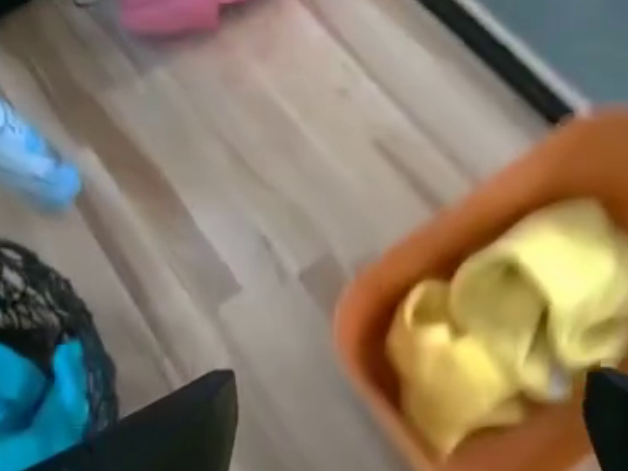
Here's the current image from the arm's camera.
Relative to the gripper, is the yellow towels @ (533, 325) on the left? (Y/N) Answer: N.
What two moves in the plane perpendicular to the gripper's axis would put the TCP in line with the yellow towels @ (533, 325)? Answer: Go 4.3 inches right and 4.0 inches down.
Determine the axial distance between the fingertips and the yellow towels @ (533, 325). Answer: Around 10.6 inches forward.
